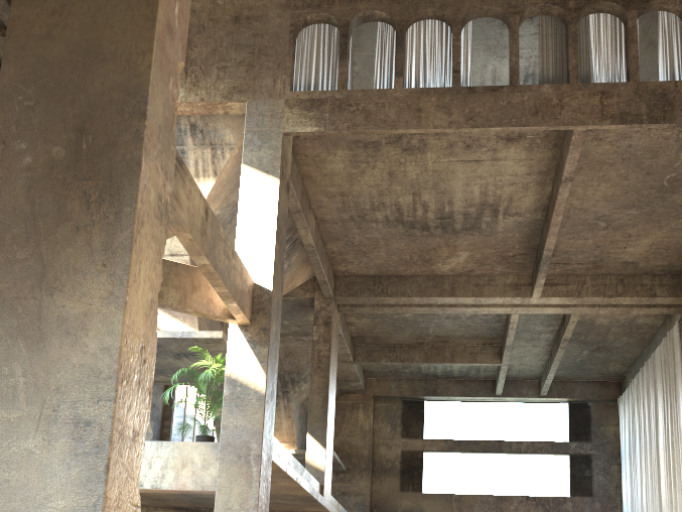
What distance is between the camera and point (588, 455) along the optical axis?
2770 centimetres

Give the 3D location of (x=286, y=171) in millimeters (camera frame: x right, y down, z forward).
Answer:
(-848, -1285, 14175)

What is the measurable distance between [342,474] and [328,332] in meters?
9.37

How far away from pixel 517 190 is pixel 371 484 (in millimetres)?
14514

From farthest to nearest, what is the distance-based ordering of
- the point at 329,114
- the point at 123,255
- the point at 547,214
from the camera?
the point at 547,214, the point at 329,114, the point at 123,255

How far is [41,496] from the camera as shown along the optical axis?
17.0 feet

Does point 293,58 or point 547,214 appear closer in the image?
point 293,58

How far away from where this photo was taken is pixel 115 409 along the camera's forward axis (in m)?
5.34

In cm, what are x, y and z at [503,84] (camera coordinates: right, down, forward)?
(372, -388, 2111)

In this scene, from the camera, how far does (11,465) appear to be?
5272mm

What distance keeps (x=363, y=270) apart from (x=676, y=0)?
893cm

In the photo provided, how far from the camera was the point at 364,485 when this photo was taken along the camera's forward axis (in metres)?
27.8

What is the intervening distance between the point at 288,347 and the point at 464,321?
492 cm

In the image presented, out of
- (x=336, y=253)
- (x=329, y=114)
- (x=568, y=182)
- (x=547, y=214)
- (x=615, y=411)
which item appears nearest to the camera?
(x=329, y=114)

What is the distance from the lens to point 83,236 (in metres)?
5.82

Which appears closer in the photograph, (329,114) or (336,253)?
(329,114)

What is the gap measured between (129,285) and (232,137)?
30.6 feet

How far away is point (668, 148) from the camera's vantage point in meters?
15.0

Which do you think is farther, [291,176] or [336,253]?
[336,253]

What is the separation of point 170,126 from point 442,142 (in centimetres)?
909

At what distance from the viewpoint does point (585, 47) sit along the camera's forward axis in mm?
14327

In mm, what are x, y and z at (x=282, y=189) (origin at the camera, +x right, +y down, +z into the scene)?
(-891, -983, 13827)

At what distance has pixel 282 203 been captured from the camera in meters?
13.8
